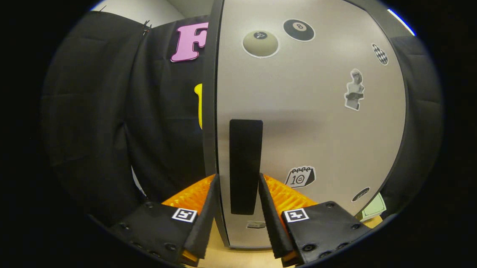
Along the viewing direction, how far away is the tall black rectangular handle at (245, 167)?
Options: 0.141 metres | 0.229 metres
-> 0.141 metres
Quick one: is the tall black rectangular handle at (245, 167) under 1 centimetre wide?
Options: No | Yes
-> No
